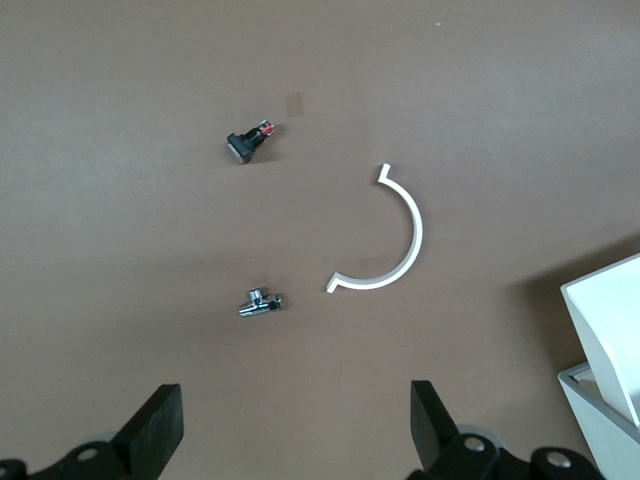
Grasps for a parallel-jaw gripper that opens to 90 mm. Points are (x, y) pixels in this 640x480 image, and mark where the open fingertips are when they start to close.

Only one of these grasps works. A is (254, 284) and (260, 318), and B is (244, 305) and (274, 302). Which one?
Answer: A

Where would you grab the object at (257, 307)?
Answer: [[254, 281], [263, 320]]

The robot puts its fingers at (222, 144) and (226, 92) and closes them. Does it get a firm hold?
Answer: No

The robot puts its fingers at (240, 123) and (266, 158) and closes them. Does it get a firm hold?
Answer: Yes

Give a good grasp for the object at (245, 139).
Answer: [[241, 125], [266, 152]]

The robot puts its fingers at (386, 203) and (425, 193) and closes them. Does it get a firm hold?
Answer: No

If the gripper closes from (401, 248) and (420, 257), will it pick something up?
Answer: Yes

